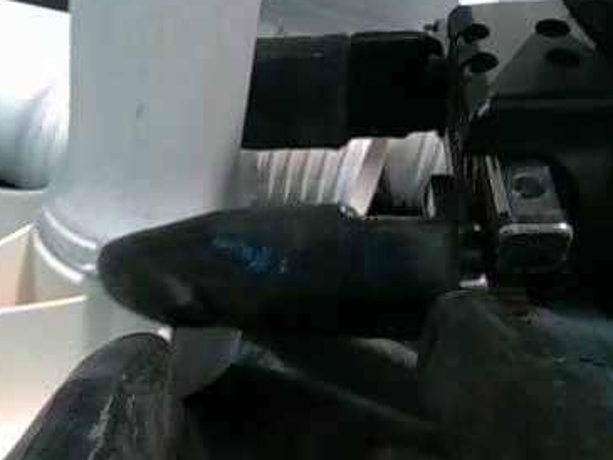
I'm trying to figure out if the surface at (68, 420) or the surface at (89, 126) is closer to the camera. Which? the surface at (68, 420)
How far away does the surface at (293, 49) sit from the point where this was shot? 16.5 centimetres
What's the camera's distance to the surface at (190, 167)? 12.9 centimetres
Compared with the surface at (24, 244), is the surface at (568, 71) farther from the camera? no
Estimate the camera's range to the surface at (393, 459). 14.5 centimetres
